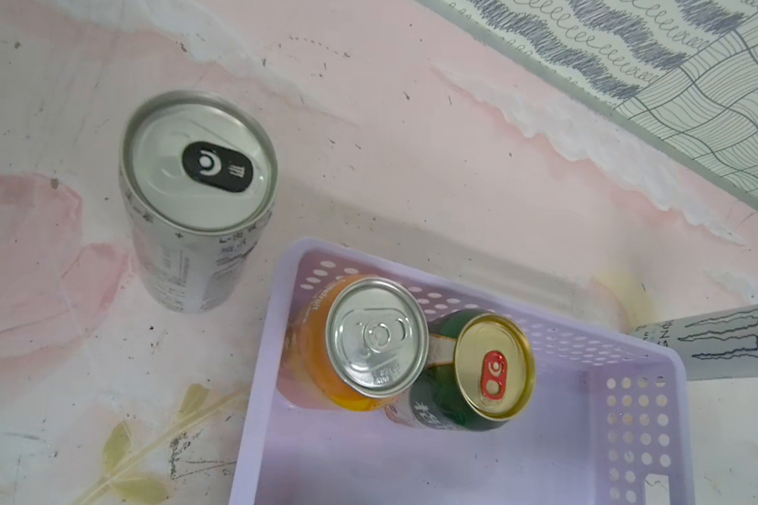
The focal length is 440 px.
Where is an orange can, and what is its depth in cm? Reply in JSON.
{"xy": [357, 338], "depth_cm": 20.6}
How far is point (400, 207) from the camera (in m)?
0.373
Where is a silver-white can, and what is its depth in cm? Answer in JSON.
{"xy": [197, 174], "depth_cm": 16.0}
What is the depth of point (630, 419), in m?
0.385
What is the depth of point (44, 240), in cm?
25.6
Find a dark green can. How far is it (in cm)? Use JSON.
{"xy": [473, 386], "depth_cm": 23.2}
